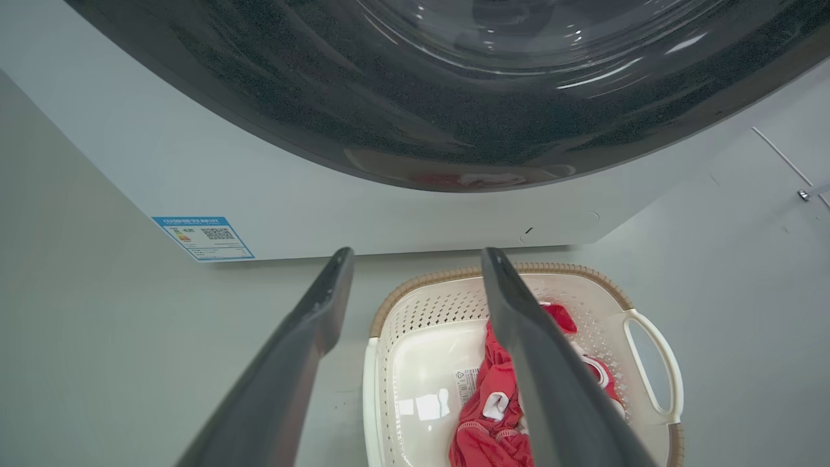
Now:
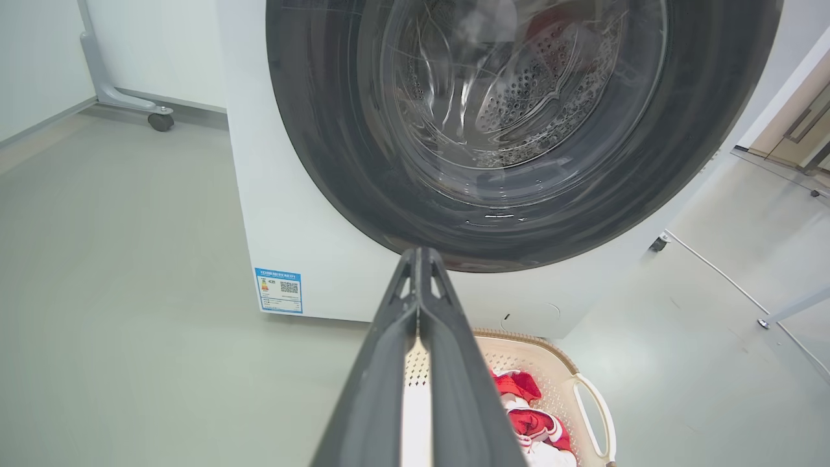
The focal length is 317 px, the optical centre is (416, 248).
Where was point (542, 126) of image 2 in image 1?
out of view
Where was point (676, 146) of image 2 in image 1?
out of view
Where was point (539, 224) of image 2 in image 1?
[614, 101]
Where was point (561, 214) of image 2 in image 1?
[660, 79]
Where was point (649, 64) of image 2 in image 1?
out of view
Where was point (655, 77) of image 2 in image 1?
out of view
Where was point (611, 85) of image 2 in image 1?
out of view
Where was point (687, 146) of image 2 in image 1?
out of view
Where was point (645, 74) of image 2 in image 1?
out of view
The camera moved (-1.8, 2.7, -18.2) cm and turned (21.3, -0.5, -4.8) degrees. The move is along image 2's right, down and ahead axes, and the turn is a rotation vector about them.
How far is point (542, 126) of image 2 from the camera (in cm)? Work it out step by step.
Same point in image 1: out of view, so can't triangulate
Depth by eye ≈ 39.1 cm
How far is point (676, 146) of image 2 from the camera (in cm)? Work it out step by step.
Same point in image 1: out of view, so can't triangulate
Depth by eye ≈ 35.5 cm
